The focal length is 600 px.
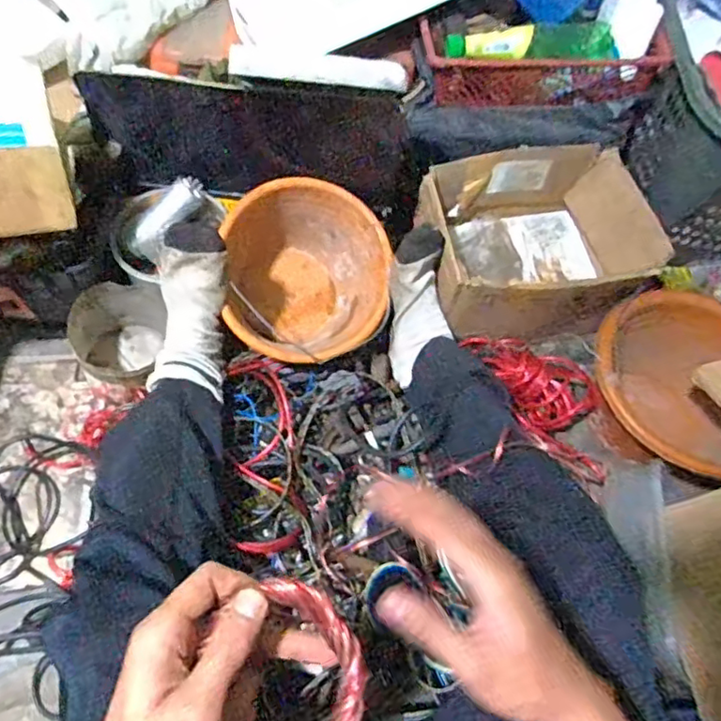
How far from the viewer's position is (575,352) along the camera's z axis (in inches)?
38.30

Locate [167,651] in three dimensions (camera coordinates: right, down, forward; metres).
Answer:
(-0.094, 0.139, 0.278)

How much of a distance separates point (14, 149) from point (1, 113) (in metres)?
0.041

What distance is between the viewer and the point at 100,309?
81.1 centimetres

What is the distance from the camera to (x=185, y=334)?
74.8cm

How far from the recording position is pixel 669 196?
99.0 centimetres

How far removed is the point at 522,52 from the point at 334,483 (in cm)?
62.8

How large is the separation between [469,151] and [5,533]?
34.21 inches

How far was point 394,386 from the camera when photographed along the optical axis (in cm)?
89.1

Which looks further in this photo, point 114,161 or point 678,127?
point 678,127

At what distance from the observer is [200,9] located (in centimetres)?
87.5

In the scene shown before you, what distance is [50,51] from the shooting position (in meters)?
0.799

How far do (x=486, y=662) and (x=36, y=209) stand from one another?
64.8 cm

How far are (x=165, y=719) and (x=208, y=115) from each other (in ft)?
2.506

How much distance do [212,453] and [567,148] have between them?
0.684 metres

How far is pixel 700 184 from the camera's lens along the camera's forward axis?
936mm

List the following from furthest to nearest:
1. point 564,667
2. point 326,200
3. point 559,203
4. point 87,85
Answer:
point 559,203
point 326,200
point 87,85
point 564,667

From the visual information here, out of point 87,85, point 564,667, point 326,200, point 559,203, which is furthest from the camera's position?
point 559,203

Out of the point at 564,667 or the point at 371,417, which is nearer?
the point at 564,667

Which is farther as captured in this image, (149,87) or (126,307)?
(126,307)

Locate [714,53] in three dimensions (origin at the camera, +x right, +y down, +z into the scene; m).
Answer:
(0.491, -0.435, 0.893)

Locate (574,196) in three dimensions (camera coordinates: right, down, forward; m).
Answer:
(0.327, -0.260, 0.976)

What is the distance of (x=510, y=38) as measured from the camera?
816mm
